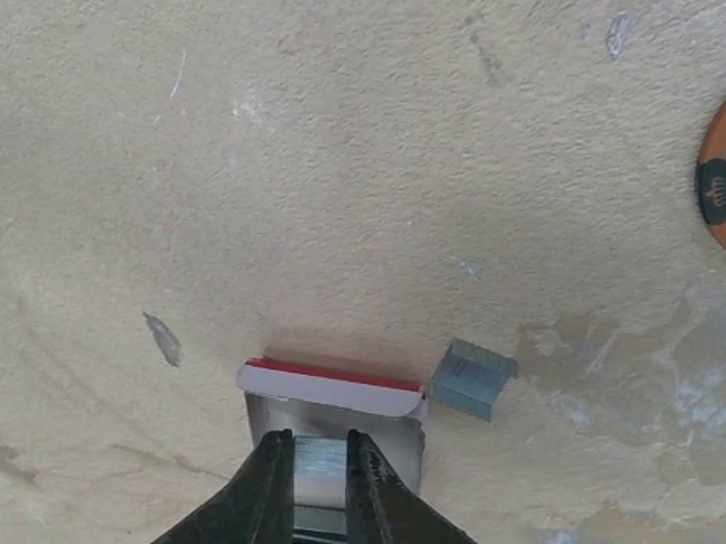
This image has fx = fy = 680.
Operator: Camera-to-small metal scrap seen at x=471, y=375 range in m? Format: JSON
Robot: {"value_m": 0.142}
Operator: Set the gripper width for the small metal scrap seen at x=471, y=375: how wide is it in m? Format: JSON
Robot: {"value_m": 0.014}
